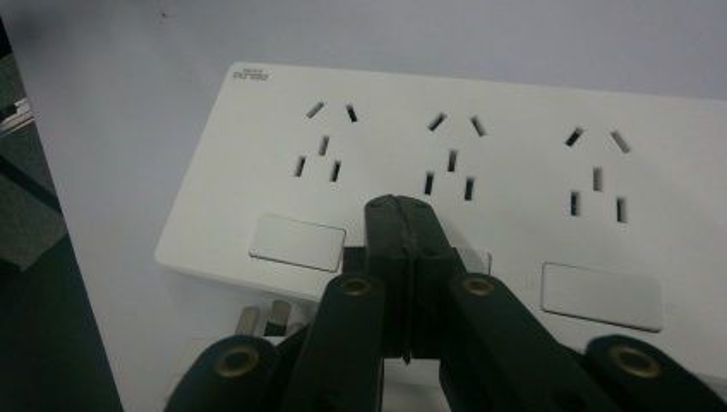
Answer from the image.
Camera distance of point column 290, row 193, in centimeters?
Approx. 12.5 centimetres.

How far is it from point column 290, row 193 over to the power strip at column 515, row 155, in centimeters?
Approx. 7.4 centimetres.

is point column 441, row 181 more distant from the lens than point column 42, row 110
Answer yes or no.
No.

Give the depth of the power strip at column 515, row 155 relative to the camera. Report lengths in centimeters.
Approx. 11.9 centimetres.

